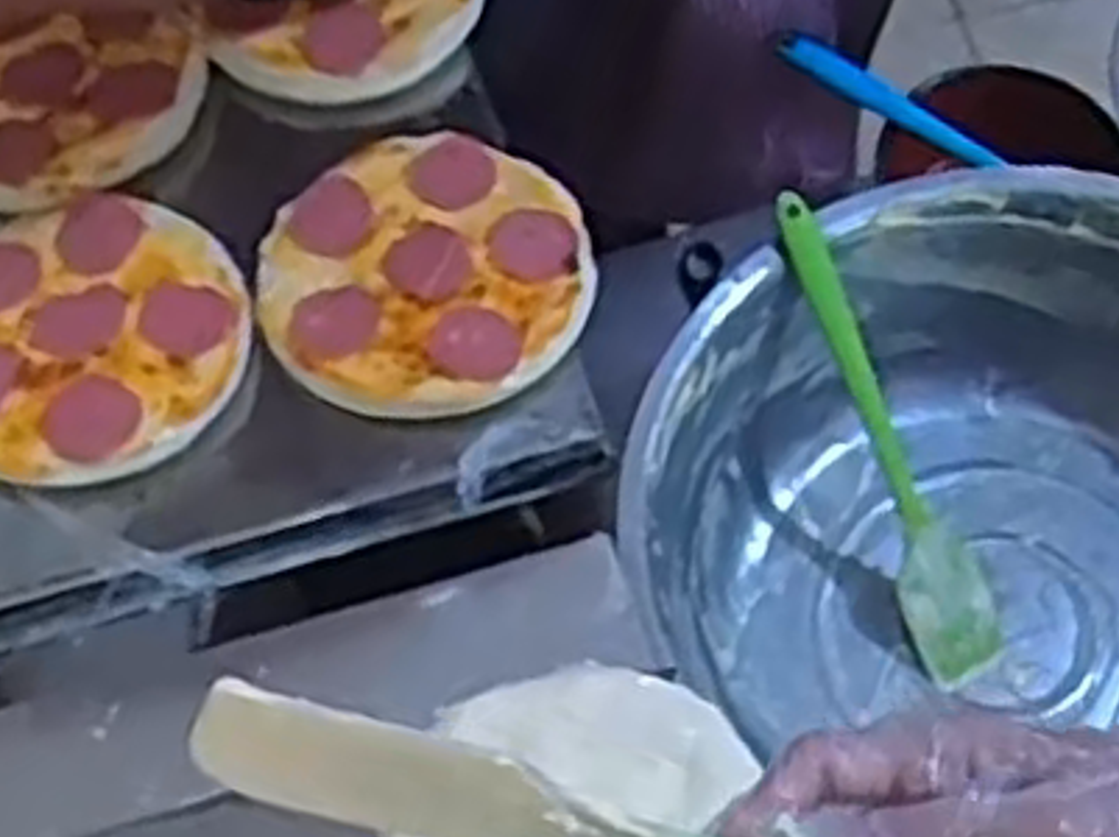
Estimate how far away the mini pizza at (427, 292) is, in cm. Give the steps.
Endpoints: (255, 274), (598, 274)
Physical size ~ 16.0 cm
Size in pixels = 598 - 255 = 343 px
Focal length ~ 1630 px
Distance = focal length * physical size / size in pixels = 1630 * 16.0 / 343 = 76.0 cm
